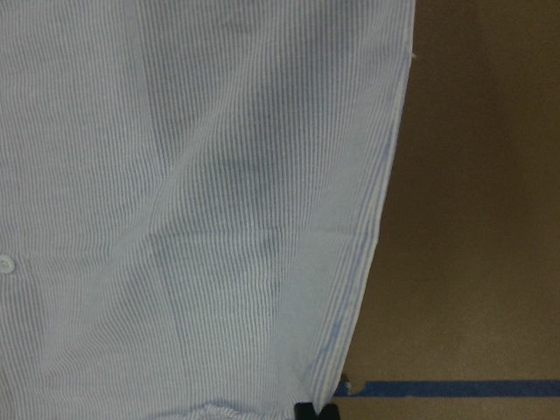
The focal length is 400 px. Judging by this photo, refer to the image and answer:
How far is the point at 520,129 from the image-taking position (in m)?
0.20

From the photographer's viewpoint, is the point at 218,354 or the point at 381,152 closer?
the point at 381,152

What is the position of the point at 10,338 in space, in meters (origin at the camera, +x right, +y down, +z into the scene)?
(-0.178, 0.085, 0.264)

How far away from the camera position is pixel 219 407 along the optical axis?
9.77 inches

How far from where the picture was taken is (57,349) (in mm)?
260

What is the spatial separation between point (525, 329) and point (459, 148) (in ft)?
0.34

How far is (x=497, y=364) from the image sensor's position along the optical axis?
21.9cm

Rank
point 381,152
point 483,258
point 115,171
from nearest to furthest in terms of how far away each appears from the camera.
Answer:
point 381,152, point 483,258, point 115,171

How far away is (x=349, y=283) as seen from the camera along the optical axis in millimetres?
167

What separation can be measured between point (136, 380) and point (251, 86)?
0.19 meters

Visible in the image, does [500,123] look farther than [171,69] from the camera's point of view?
No

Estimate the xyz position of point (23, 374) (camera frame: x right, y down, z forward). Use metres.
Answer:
(-0.172, 0.111, 0.268)

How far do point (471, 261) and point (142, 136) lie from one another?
19.3 cm

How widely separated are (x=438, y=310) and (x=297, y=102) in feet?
0.44

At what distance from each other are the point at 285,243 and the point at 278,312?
39 mm

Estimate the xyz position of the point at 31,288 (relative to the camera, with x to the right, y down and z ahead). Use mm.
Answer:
(-162, 52, 262)

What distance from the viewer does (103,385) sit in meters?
0.26

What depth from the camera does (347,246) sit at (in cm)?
17.5

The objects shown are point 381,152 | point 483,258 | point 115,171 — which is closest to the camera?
point 381,152

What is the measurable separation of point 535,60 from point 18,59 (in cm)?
28.3

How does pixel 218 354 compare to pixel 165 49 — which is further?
pixel 218 354

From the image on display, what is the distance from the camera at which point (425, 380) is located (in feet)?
0.75

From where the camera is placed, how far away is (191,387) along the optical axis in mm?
250
